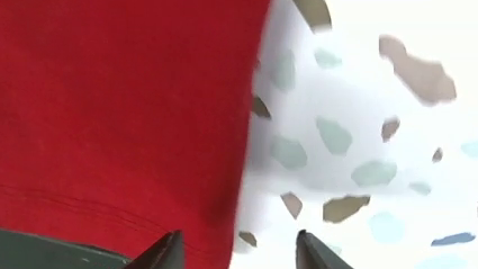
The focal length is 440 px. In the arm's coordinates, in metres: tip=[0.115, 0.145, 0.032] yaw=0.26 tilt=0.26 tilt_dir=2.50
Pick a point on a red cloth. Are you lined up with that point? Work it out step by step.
Red cloth: pixel (65, 52)
Where the gripper would land: (251, 184)
Error right in the picture ~ -0.061 m
Error up in the picture ~ 0.051 m
Picture right, in the arm's axes = (cos(yaw), sin(yaw)) = (cos(0.26), sin(0.26)) = (0.966, 0.257)
Picture up, in the arm's axes = (-sin(yaw), cos(yaw)) = (-0.257, 0.966)
Move = error right * picture right + error up * picture up = -0.061 * (0.966, 0.257) + 0.051 * (-0.257, 0.966) = (-0.072, 0.034) m
Target = tip + move = (0.115, 0.145) + (-0.072, 0.034) = (0.043, 0.179) m
Distance to move = sqrt((-0.072)**2 + 0.034**2) = 0.080 m
Lined up (within 0.02 m)? 0.080 >= 0.02, so no
